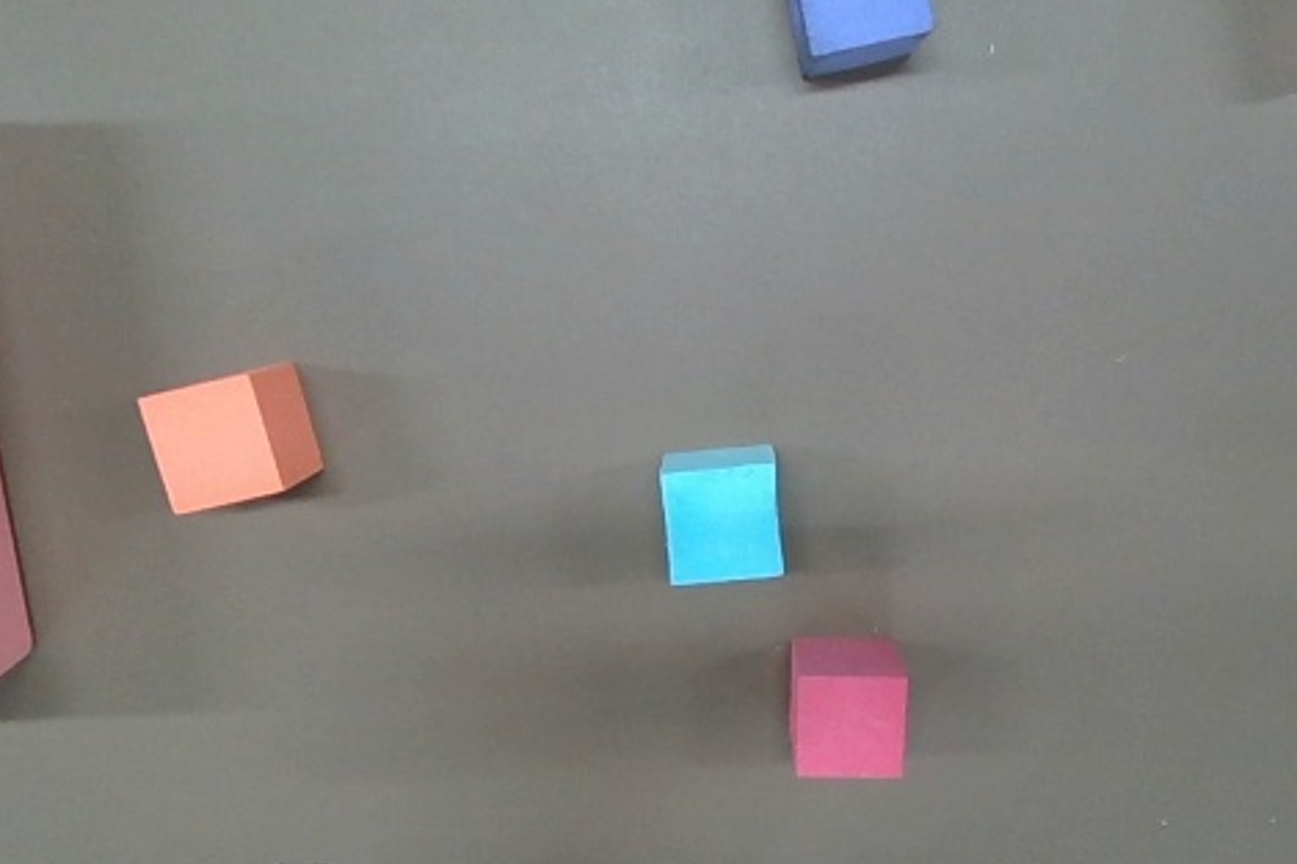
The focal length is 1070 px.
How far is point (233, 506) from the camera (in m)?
0.609
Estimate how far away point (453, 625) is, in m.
0.624
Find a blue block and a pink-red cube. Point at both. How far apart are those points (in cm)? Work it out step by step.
Blue block: pixel (718, 492), depth: about 54.2 cm
Pink-red cube: pixel (848, 680), depth: about 56.3 cm
Gap in the image plane: about 12.0 cm
Depth gap = 56.3 - 54.2 = 2.1 cm
Distance = sqrt(gap in the image plane^2 + depth gap^2) = sqrt(12.0^2 + 2.1^2) = 12.2 cm
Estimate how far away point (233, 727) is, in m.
0.638
